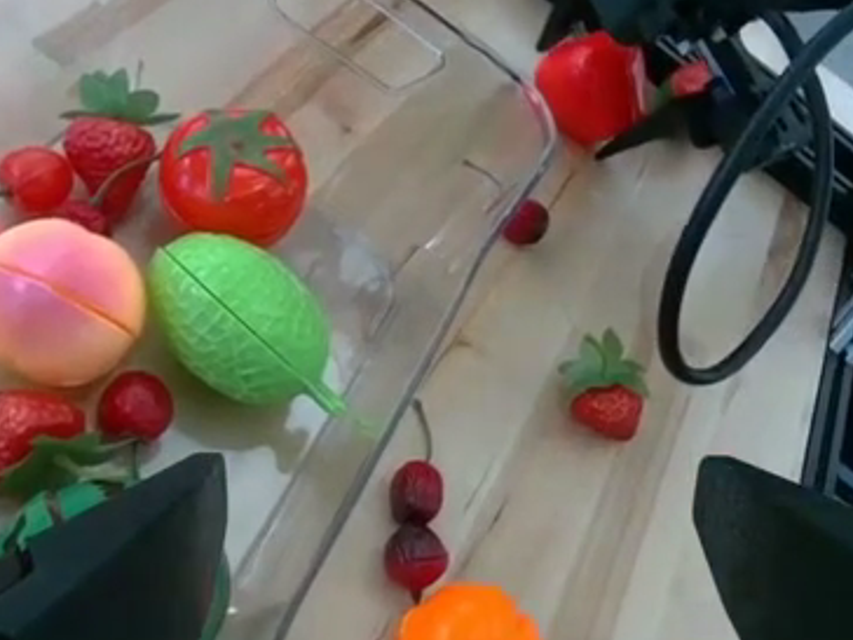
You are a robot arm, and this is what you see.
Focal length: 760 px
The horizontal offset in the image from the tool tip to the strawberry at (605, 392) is 8 cm to the right.
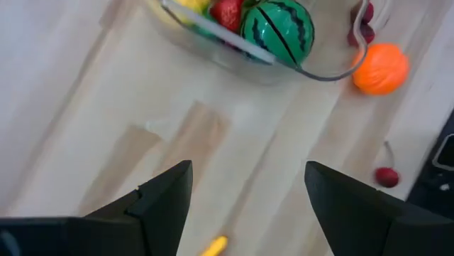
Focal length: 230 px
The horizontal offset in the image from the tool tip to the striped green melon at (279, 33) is 3 cm to the right.
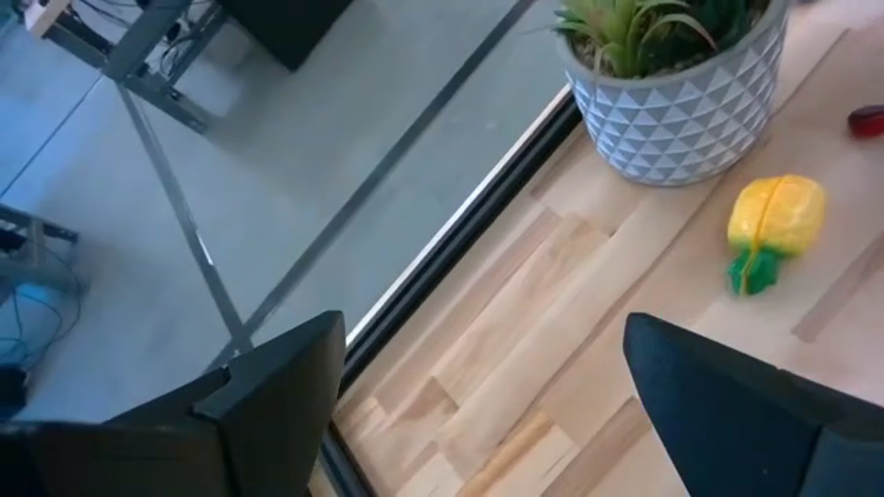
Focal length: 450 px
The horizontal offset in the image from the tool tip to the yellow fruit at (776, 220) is 19 cm to the right.
